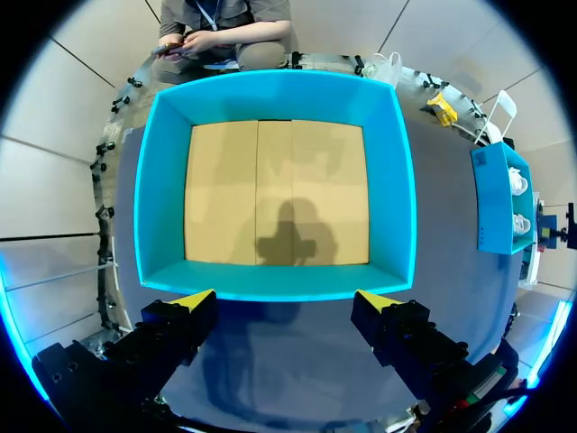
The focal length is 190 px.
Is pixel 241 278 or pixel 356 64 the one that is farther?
pixel 356 64

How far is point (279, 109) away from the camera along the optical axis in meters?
0.302

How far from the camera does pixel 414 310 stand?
0.062 m

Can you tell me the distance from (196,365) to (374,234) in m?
0.518

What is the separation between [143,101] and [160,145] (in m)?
1.710

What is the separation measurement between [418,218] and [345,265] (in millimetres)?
202

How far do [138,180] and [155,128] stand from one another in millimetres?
89

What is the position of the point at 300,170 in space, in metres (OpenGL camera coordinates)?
(0.025, 0.092, -0.337)

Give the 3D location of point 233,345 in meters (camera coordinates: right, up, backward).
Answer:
(-0.117, -0.270, -0.340)

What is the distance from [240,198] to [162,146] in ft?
0.556

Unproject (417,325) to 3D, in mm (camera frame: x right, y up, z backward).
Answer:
(51, -41, -53)

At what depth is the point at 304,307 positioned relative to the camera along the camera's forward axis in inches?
13.46

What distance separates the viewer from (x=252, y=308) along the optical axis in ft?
1.118

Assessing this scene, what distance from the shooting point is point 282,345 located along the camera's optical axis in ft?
1.119

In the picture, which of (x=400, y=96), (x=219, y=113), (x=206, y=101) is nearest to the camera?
(x=206, y=101)

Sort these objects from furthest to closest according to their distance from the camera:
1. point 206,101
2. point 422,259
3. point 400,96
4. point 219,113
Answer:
point 400,96 → point 422,259 → point 219,113 → point 206,101

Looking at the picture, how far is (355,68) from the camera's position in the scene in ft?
3.634

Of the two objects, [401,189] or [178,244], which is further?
[178,244]

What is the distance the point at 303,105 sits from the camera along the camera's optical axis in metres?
0.285

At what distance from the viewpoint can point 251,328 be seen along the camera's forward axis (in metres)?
0.340

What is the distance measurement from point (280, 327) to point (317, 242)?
0.614 ft

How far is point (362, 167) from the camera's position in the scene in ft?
1.112

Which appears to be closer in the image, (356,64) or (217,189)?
(217,189)
